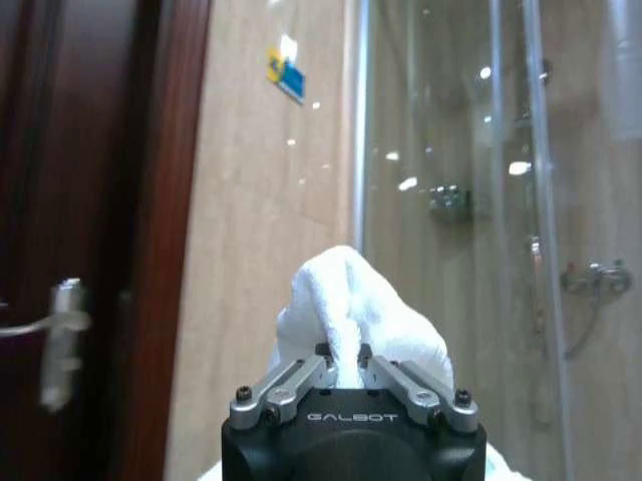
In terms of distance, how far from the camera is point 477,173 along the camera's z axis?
789 millimetres

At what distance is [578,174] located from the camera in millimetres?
992

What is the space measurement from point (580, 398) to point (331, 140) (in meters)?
0.906

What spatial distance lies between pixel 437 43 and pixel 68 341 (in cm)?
98.3

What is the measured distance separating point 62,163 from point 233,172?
28.3 centimetres

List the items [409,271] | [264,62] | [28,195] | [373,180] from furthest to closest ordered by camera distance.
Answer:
[373,180]
[409,271]
[264,62]
[28,195]

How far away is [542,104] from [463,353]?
451mm

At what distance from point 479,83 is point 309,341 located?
31.46 inches

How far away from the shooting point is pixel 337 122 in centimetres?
95.2

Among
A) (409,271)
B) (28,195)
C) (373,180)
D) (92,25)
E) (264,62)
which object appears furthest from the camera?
(373,180)

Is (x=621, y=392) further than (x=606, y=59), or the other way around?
(x=621, y=392)

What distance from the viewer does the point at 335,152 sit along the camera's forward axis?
935 millimetres

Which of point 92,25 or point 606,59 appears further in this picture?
point 606,59

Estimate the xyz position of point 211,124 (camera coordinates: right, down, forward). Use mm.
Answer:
(-225, -176, 646)

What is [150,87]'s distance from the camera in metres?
0.606

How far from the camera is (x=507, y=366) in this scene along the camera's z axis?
27.41 inches

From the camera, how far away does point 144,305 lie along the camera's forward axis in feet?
1.758

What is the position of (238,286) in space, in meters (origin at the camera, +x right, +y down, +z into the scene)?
(-0.177, 0.064, 0.669)

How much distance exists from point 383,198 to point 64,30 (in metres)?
0.757

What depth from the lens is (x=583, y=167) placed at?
0.987 metres

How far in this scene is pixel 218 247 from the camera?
0.640 metres

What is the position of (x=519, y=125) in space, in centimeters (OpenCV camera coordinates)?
(44.0, -20.2, 74.3)

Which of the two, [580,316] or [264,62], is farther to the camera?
[580,316]
